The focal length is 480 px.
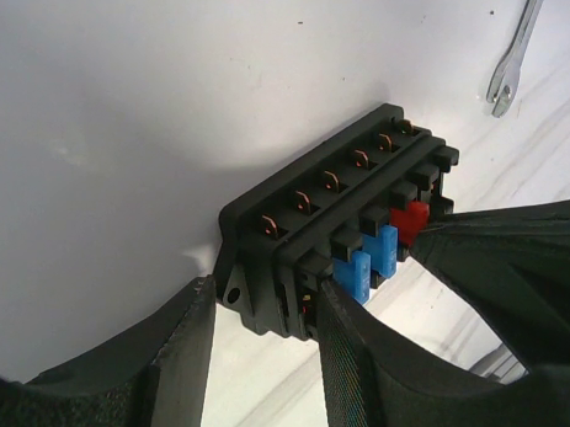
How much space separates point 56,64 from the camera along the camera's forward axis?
98mm

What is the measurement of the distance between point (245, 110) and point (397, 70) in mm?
84

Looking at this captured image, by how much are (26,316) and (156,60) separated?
69mm

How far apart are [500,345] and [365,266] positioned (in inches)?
18.11

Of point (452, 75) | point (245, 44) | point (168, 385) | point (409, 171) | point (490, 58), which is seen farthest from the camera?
point (490, 58)

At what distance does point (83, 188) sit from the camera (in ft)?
0.366

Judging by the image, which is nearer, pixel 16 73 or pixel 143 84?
pixel 16 73

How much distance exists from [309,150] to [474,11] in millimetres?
125

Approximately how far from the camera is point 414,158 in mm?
180

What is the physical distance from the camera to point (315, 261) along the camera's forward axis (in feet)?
0.457

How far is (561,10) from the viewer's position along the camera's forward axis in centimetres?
33.0

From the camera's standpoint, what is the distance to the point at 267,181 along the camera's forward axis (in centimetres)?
15.7

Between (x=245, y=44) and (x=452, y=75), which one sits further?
(x=452, y=75)

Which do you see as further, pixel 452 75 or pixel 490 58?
pixel 490 58

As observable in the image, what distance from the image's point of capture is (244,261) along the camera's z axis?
147mm

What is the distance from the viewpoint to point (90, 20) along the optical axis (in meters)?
0.101

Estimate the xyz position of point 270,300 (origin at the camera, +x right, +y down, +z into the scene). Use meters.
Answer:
(-0.005, 0.027, 0.151)

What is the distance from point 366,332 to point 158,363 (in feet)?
0.138

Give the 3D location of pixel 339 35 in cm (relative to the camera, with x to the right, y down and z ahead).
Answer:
(1.8, -6.0, 16.4)

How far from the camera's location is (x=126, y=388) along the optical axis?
0.206 feet

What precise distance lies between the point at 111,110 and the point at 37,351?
62 mm

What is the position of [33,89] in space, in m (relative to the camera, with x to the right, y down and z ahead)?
(-0.051, -0.025, 0.096)

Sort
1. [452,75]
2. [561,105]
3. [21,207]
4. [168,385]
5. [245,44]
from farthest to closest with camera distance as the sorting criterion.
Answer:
[561,105] > [452,75] > [245,44] > [21,207] > [168,385]
